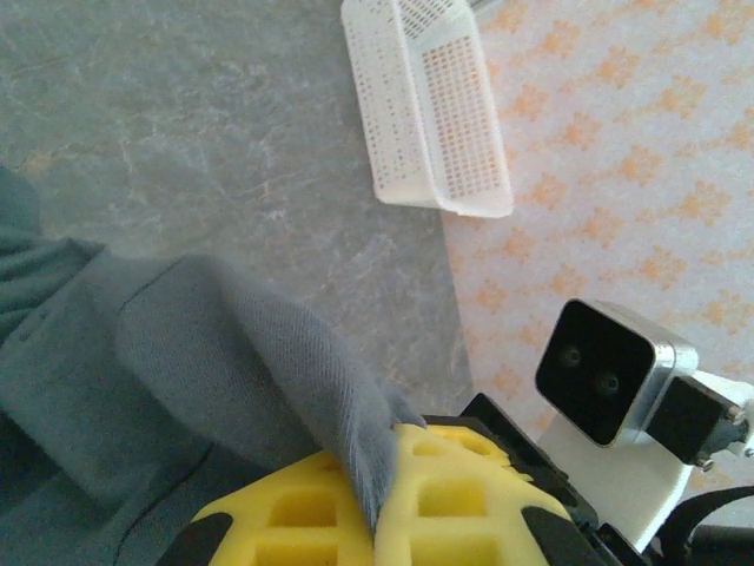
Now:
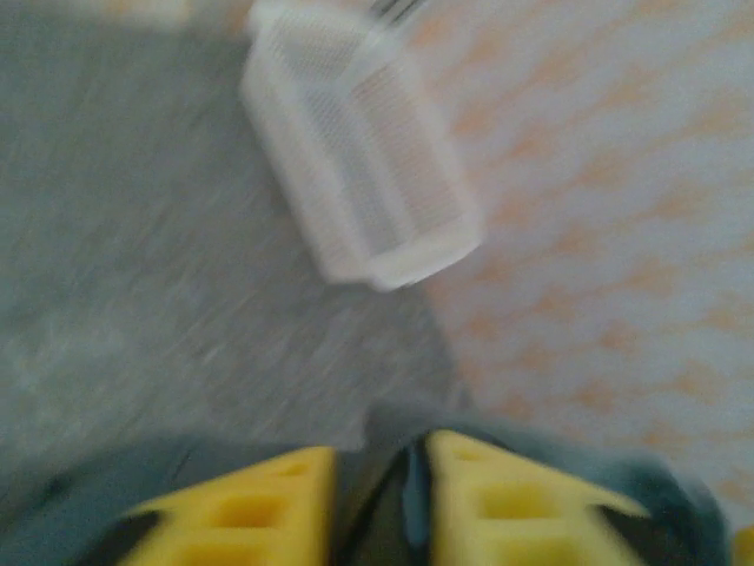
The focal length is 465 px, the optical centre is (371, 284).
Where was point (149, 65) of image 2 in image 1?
out of view
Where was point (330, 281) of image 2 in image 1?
[381, 199]
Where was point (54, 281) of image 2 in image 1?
[166, 85]
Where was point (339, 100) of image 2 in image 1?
[411, 58]
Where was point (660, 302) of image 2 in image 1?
[664, 293]
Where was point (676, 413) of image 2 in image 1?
hidden
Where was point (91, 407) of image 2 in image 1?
[172, 207]
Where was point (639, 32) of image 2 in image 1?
[697, 51]
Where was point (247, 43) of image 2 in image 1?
out of view
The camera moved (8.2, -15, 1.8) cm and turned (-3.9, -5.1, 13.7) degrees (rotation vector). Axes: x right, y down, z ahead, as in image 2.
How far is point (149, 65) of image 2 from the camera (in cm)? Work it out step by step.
In image 1: out of view, so can't triangulate
Estimated depth ≈ 49.7 cm
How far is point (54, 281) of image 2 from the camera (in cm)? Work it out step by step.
In image 1: (166, 85)
Lens distortion: small
Corrected for the turn = (166, 85) rotated by (3.9, 5.1, -13.7) degrees = (165, 105)
Shift in y = 105 - 281 = -176 px
Pixels from centre = 105 - 284 = -179 px
Depth = (focal length · move down - pixels from centre · move ahead) / shift = (465 · (-15) - (-179) · 1.8) / (-176) = (-6975 - (-322.2)) / (-176) = -6652.8 / (-176) = 37.8 cm
